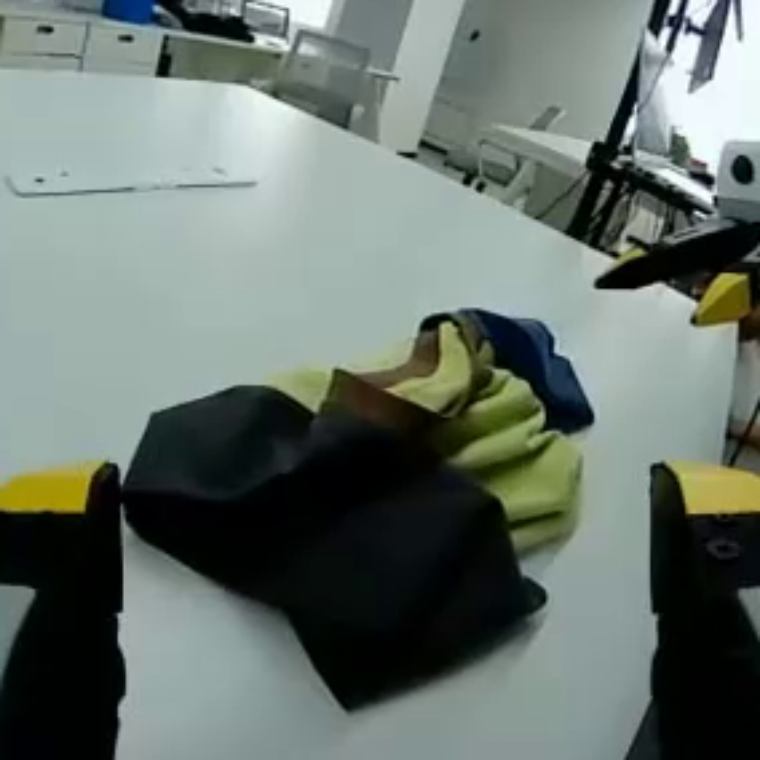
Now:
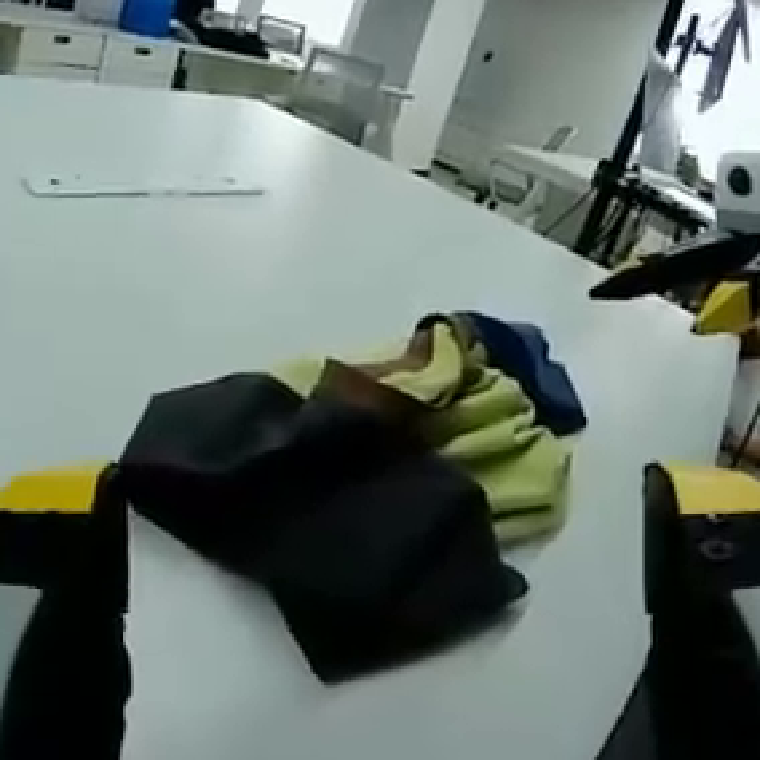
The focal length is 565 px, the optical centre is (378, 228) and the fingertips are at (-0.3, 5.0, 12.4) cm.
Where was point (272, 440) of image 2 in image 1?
[281, 461]
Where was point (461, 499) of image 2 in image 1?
[476, 511]
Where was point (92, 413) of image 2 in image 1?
[91, 413]
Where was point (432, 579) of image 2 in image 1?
[450, 599]
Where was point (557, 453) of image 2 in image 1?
[570, 457]
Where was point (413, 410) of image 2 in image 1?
[424, 421]
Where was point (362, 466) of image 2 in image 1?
[375, 486]
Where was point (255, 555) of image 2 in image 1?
[267, 581]
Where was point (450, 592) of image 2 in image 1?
[468, 609]
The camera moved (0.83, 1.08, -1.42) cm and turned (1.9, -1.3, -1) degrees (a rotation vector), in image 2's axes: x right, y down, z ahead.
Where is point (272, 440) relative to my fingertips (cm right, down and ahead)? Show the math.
Match in image 1: (281, 461)
Lens distortion: too large to triangulate
Depth ≈ 21.6 cm
Right of the camera ≈ -4.4 cm
Down from the camera ≈ 8.6 cm
From the fingertips = (right, down, depth) − fingertips = (-4.4, 8.6, 21.6) − (-0.3, 5.0, 12.4) = (-4.1, 3.6, 9.2) cm
Is that point where the fingertips would close? no
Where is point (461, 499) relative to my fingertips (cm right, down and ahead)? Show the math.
Match in image 1: (476, 511)
Lens distortion: too large to triangulate
Depth ≈ 22.5 cm
Right of the camera ≈ 3.6 cm
Down from the camera ≈ 11.8 cm
From the fingertips = (right, down, depth) − fingertips = (3.6, 11.8, 22.5) − (-0.3, 5.0, 12.4) = (3.9, 6.8, 10.1) cm
Is that point where the fingertips would close? no
